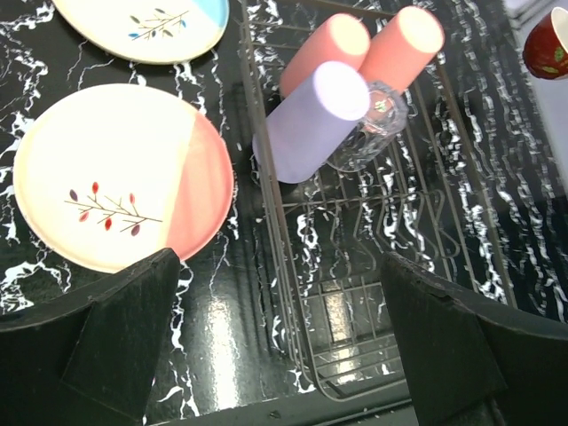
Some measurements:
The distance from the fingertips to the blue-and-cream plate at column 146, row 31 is 16 inches.
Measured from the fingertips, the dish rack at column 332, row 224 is 12 inches away.
